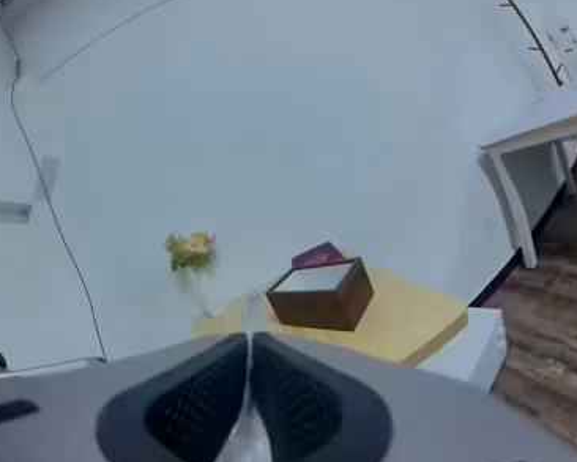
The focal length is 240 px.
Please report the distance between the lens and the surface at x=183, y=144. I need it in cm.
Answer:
Approximately 81.7 centimeters.
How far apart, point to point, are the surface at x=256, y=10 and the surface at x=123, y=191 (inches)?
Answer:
Approximately 40.0 inches.
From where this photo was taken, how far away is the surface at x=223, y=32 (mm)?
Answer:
Approximately 821 millimeters.
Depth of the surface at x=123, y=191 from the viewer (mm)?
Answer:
Approximately 785 millimeters.
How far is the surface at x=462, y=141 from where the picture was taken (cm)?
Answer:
Approximately 100.4 centimeters.
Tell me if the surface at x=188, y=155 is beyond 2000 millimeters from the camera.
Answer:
No.
